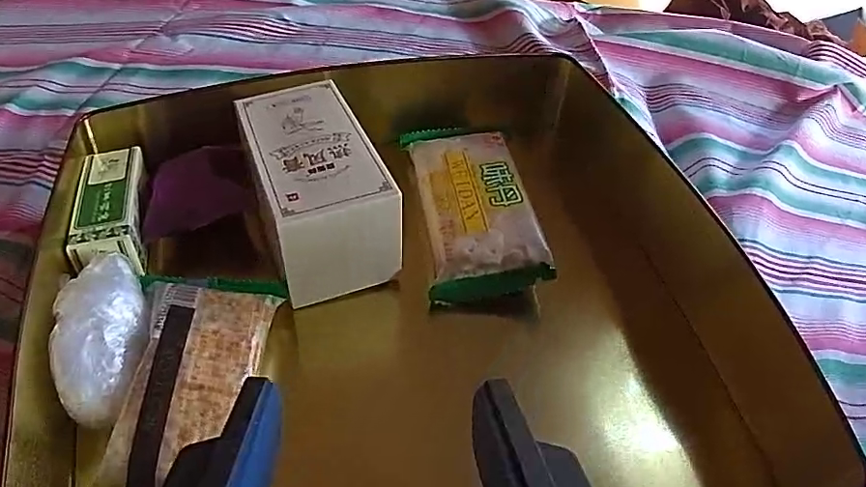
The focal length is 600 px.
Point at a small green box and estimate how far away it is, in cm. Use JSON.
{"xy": [105, 213], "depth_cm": 25.6}
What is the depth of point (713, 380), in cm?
23.0
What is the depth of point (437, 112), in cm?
33.3
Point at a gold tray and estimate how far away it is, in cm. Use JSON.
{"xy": [658, 357], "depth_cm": 24.0}
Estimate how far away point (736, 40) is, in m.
0.416
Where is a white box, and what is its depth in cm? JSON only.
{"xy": [331, 200], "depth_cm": 23.1}
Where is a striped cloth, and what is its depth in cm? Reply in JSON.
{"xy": [814, 157], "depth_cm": 36.1}
